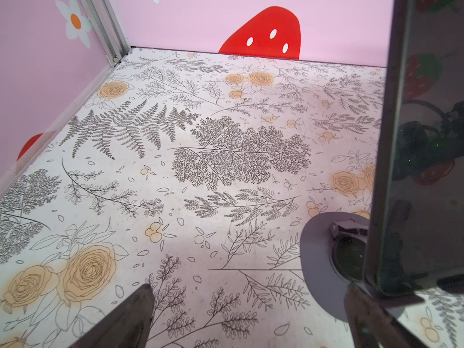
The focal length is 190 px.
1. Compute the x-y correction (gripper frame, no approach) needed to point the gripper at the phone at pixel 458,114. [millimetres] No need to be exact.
83 mm right, 76 mm up
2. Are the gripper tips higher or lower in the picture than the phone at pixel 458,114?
lower
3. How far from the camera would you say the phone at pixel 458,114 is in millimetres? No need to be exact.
approx. 77 mm
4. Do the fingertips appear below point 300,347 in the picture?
no
